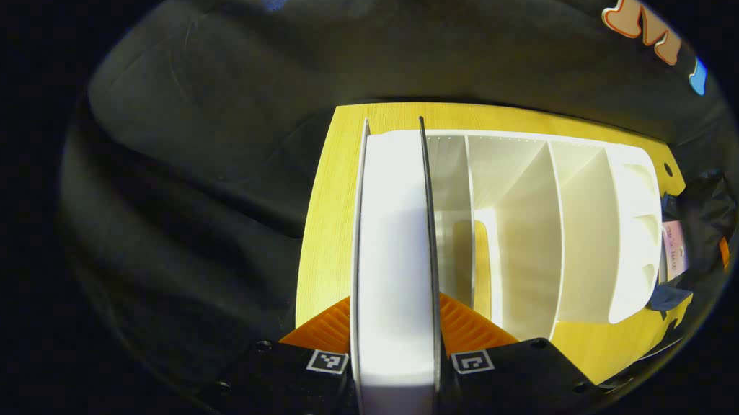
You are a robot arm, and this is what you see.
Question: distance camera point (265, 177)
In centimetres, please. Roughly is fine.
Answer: 48 cm

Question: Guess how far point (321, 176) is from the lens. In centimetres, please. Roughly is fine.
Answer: 40 cm

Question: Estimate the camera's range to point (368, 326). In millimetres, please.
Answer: 95 mm

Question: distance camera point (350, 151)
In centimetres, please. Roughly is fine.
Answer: 41 cm

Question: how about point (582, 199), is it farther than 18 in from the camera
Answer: no

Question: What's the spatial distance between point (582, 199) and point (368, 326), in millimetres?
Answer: 293 mm

